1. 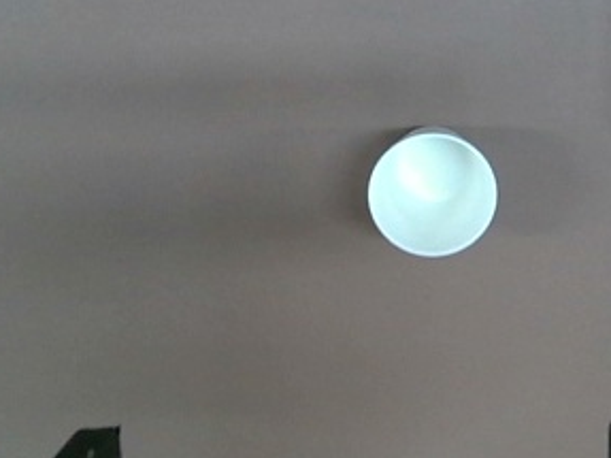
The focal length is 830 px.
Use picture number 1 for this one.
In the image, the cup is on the right.
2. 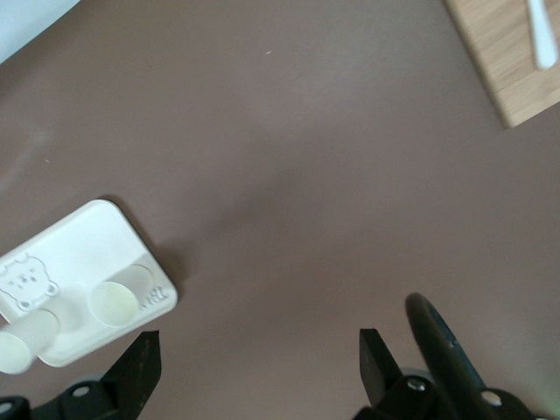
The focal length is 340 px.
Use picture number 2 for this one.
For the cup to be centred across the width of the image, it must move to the right.
